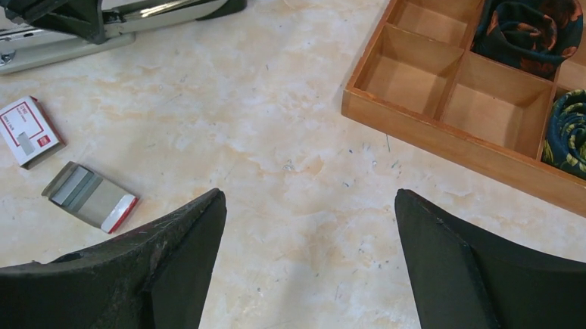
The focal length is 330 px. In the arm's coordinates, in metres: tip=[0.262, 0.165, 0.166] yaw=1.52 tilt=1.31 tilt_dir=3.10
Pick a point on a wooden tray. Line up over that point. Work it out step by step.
Wooden tray: pixel (487, 125)
Spot straight below the gripper: (316, 247)
Offset right in the image ≈ 0.172 m
Offset up in the image ≈ 0.119 m
Image right, in the arm's axes = (cos(yaw), sin(yaw)) = (cos(1.52), sin(1.52)) = (0.051, 0.999)
Image up, in the arm's axes = (-sin(yaw), cos(yaw)) = (-0.999, 0.051)
Move = offset right × image right + offset up × image up = 0.172 × (0.051, 0.999) + 0.119 × (-0.999, 0.051) = (-0.110, 0.178) m
Goal = tip + move = (0.262, 0.165) + (-0.110, 0.178) = (0.152, 0.343) m
Length of the move = √((-0.110)² + 0.178²) = 0.209 m
Lined up already (within 0.02 m)? 0.209 ≥ 0.02, so no
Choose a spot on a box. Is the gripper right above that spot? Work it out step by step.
Box: pixel (29, 134)
Spot straight below the gripper: (316, 247)
Offset right in the image ≈ -0.281 m
Offset up in the image ≈ 0.102 m
Image right, in the arm's axes = (cos(yaw), sin(yaw)) = (cos(1.52), sin(1.52)) = (0.051, 0.999)
Image up, in the arm's axes = (-sin(yaw), cos(yaw)) = (-0.999, 0.051)
Move = offset right × image right + offset up × image up = -0.281 × (0.051, 0.999) + 0.102 × (-0.999, 0.051) = (-0.116, -0.276) m
Goal = tip + move = (0.262, 0.165) + (-0.116, -0.276) = (0.146, -0.111) m
Length of the move = √((-0.116)² + (-0.276)²) = 0.299 m
Lined up (within 0.02 m)? 0.299 ≥ 0.02, so no
